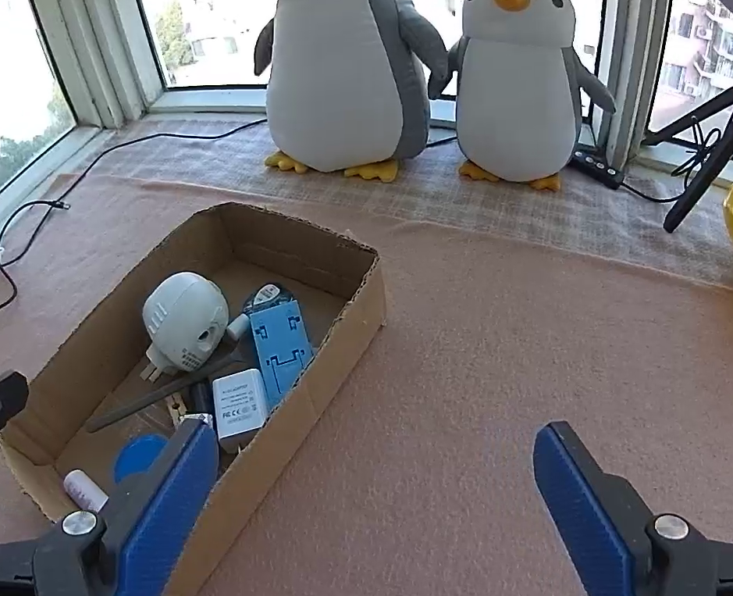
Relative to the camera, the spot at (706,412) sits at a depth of 27.4 cm.
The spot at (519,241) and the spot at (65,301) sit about 43.6 cm from each other.
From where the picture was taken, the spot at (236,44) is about 59.6 cm away.
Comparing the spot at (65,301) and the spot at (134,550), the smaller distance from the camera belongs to the spot at (134,550).
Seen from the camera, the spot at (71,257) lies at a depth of 46.2 cm.
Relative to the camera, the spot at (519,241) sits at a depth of 40.3 cm.
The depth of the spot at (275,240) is 37.8 cm.
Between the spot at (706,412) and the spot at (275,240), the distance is 35.3 cm.
